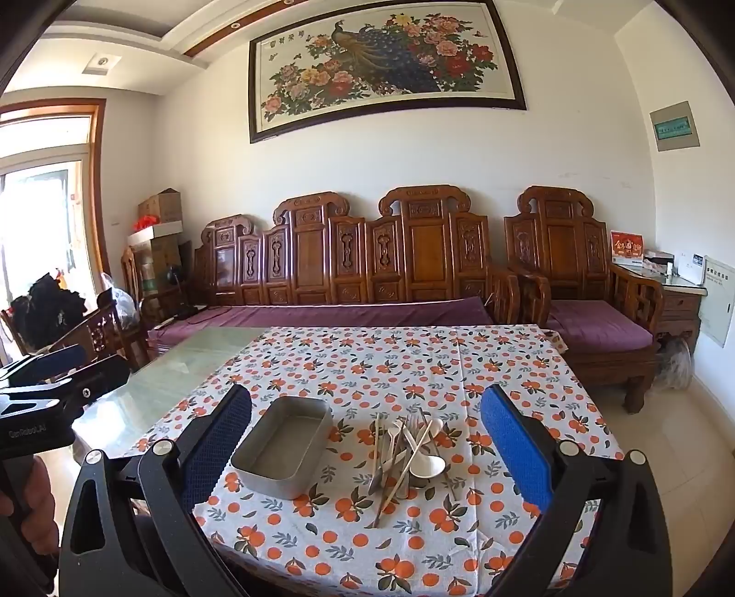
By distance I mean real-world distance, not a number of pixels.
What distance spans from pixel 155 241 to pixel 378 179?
1677 millimetres

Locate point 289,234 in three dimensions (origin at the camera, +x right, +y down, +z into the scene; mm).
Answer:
(-488, -484, 1725)

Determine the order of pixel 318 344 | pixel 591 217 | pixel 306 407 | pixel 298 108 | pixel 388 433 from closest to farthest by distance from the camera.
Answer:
1. pixel 388 433
2. pixel 306 407
3. pixel 318 344
4. pixel 591 217
5. pixel 298 108

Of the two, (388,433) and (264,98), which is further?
(264,98)

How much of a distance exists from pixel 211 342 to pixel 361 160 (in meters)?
1.295

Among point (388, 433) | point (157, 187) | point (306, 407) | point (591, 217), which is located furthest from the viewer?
point (157, 187)

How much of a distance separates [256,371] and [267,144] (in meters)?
1.611

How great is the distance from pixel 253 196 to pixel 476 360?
1775mm

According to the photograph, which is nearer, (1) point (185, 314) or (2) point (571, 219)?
(2) point (571, 219)

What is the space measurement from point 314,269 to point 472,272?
0.928 meters

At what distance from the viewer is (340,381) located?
2.239 feet

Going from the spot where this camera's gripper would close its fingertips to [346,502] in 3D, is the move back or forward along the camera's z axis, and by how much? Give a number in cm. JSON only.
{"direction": "forward", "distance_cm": 22.3}

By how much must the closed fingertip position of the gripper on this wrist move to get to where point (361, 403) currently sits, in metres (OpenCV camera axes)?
(-0.011, 0.167, 0.461)

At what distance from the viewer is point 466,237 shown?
57.27 inches

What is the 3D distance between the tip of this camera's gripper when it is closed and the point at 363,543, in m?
0.312

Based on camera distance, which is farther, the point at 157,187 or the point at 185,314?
the point at 157,187

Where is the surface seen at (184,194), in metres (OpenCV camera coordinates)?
(-1.534, -0.974, 1.892)

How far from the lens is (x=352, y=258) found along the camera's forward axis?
163.5cm

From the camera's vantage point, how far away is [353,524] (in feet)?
1.025

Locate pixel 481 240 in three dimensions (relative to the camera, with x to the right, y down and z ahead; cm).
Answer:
(63.7, -38.3, 143.5)

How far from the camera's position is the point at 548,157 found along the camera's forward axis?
123.6cm

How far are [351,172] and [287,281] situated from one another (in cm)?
79.2

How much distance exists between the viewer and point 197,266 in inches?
77.03

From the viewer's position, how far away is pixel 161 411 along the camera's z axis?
0.565 m

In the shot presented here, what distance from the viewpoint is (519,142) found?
1259 millimetres

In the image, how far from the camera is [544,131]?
1186mm

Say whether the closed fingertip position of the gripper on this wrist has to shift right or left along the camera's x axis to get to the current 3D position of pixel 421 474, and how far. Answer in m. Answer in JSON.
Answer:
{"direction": "right", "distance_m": 0.086}
